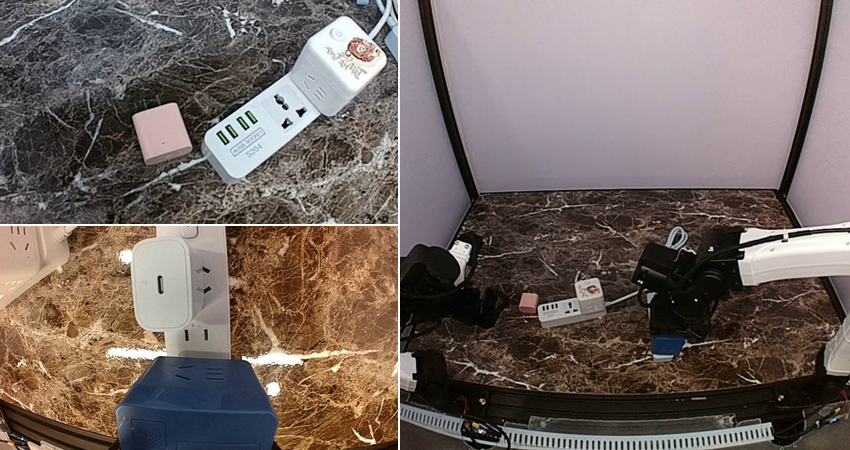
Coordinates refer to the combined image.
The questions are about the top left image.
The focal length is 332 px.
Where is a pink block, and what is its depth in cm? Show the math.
Pixel: (160, 138)
Endpoints: (153, 107), (170, 159)
Size in the image = sqrt((170 - 153)^2 + (159 - 107)^2) = 55 px
True size: about 4.7 cm
Distance from the camera = focal length * true size / size in the image = 332 * 4.7 / 55 = 28.4 cm
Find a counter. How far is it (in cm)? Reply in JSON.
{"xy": [26, 12], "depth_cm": 35.8}
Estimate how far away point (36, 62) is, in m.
0.33
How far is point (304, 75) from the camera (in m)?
0.27
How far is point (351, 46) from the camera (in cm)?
23.9
